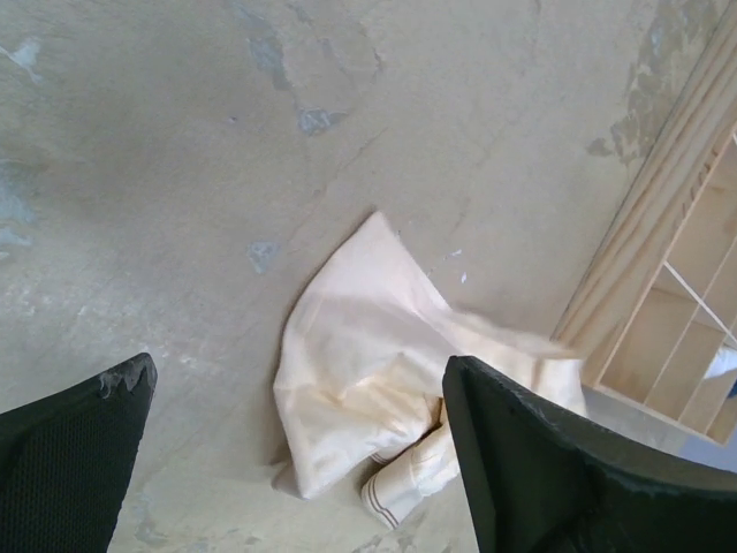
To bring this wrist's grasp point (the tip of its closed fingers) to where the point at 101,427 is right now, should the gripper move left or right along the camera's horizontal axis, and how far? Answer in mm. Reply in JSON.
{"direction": "left", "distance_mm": 44}

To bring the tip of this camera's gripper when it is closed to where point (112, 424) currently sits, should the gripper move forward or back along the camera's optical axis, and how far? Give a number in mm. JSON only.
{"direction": "back", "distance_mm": 32}

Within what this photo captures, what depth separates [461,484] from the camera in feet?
1.400

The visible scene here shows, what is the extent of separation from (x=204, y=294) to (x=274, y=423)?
95 millimetres

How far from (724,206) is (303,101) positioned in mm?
433

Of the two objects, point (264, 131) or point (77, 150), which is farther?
point (264, 131)

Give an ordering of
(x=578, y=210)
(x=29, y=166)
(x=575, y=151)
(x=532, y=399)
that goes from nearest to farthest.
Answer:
1. (x=532, y=399)
2. (x=29, y=166)
3. (x=575, y=151)
4. (x=578, y=210)

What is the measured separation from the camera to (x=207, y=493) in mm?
271

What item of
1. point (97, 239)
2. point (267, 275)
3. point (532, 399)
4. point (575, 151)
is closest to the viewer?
point (532, 399)

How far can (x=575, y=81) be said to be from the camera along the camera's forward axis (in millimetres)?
341

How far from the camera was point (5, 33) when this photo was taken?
0.520 feet

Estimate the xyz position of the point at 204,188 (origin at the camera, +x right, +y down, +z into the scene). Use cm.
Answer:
(-7.3, -3.9, 21.6)

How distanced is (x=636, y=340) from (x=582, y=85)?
263mm

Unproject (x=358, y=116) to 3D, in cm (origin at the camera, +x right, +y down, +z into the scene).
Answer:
(-0.5, -8.0, 25.0)

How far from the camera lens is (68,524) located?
9.6cm

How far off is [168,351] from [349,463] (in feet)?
0.456

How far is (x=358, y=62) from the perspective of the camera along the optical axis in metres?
0.241

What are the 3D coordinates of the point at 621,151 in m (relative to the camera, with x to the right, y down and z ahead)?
(0.198, -0.098, 0.401)

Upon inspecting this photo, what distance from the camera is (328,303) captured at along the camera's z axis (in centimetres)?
27.8

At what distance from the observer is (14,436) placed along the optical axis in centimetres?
7.9

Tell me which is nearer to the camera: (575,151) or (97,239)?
(97,239)

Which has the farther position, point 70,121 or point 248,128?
point 248,128

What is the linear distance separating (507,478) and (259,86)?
0.183 m

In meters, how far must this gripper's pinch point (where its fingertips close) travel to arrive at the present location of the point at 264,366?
0.127

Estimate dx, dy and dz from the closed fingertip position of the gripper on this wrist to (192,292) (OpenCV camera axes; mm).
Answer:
(-65, -19, 81)

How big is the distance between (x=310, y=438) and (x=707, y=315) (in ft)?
1.387

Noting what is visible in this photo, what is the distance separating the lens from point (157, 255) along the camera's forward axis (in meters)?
0.212
